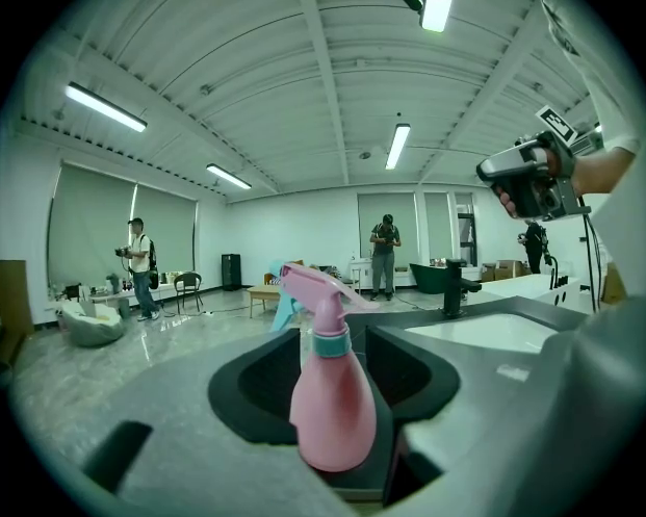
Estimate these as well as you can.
Tell me which of pixel (279, 122) and pixel (328, 246) is more distant from the lens. Reply in plain English.
Looks like pixel (328, 246).
Is pixel (259, 263) at a shallower depth than pixel (425, 241)? Return a boolean.
False
How far does the camera sit from pixel (388, 251) (m)? Reply in plain English.
3.05 m or so.
pixel (368, 233) vs pixel (294, 170), which is further away
Reply in plain English.
Pixel (368, 233), I'd say.
What's the length of the vector from pixel (279, 122) to pixel (328, 246) (m)? Reply in plain English.
About 2.95 m, straight-line.
What distance separates pixel (368, 233) from pixel (259, 263) (m)? Reply in plain English.
They're about 3.23 m apart.
Taking depth into account, what's the distance between pixel (388, 251) and pixel (425, 241) (m)? Reply in plain English.
Roughly 1.53 m in a straight line.
